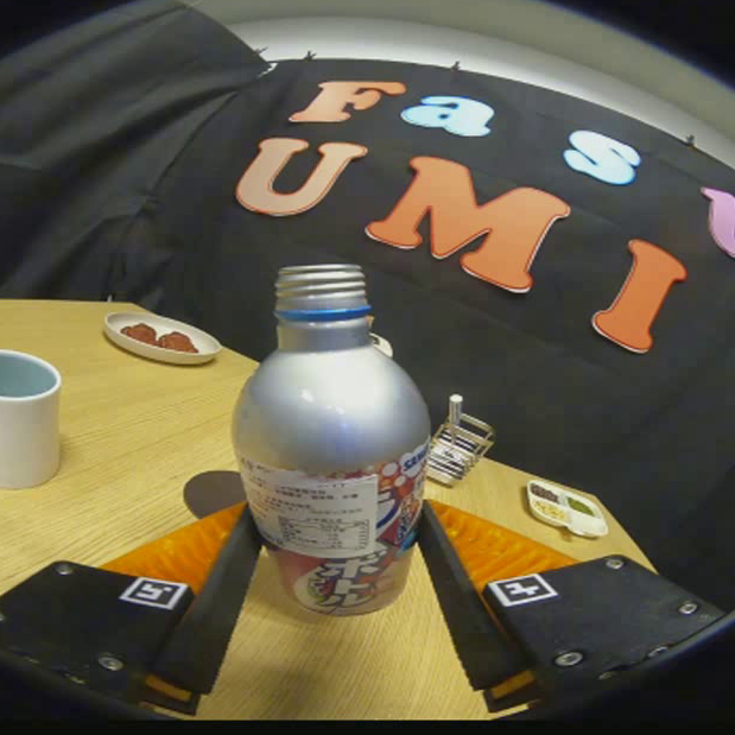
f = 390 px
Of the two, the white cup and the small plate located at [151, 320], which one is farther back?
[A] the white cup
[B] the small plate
[B]
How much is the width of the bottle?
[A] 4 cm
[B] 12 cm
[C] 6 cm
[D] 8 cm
[C]
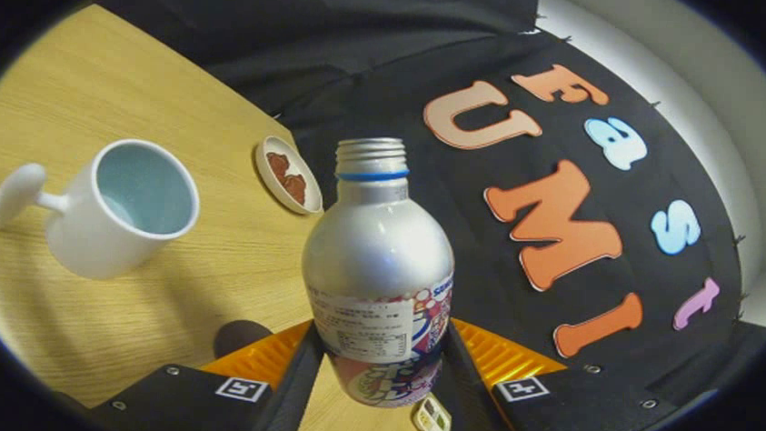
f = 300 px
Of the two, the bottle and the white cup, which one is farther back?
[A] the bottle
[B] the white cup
[B]
